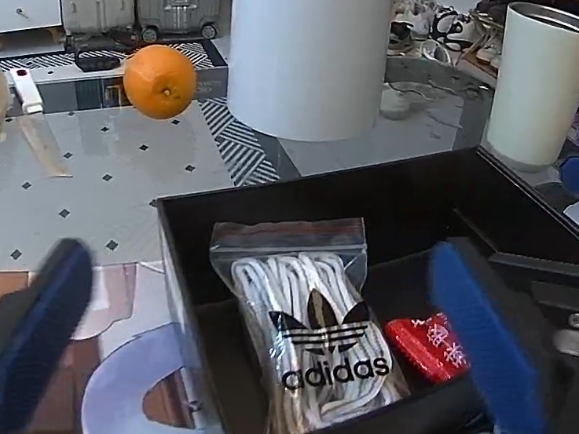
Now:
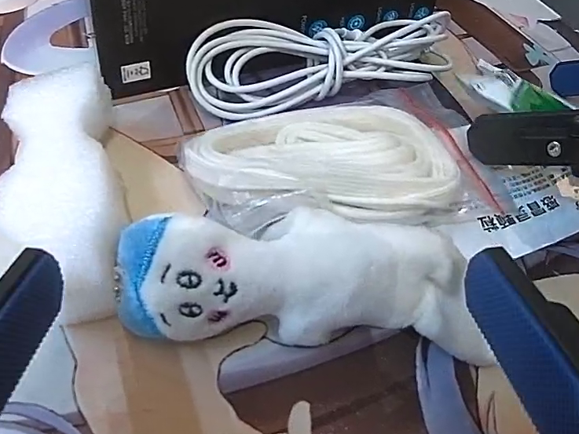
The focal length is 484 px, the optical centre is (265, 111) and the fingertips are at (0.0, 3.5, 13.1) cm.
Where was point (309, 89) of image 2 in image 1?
out of view
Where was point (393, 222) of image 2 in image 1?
out of view
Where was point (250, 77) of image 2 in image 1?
out of view
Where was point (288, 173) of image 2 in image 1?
out of view
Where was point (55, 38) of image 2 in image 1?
[148, 405]
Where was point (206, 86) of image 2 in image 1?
out of view
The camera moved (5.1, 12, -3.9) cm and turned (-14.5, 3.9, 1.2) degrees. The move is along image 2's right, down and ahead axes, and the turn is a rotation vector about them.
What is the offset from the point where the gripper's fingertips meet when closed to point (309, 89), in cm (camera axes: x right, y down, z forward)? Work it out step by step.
In image 1: out of view, so can't triangulate
Depth ≈ 20.2 cm
Right of the camera = (x - centre x) × depth / focal length = (309 - 265) × 20.2 / 484 = 1.8 cm
Down from the camera = (y - centre y) × depth / focal length = (89 - 111) × 20.2 / 484 = -0.9 cm
Offset = (right, down, depth) - fingertips = (1.8, -0.9, 20.2) - (0.0, 3.5, 13.1) = (1.8, -4.4, 7.1) cm
Between the fingers? no
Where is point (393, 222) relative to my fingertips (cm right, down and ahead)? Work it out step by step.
In image 1: out of view, so can't triangulate
Depth ≈ 14.0 cm
Right of the camera ≈ 3.9 cm
Down from the camera ≈ 3.4 cm
Offset = (right, down, depth) - fingertips = (3.9, 3.4, 14.0) - (0.0, 3.5, 13.1) = (3.9, -0.1, 0.9) cm
Between the fingers? maybe
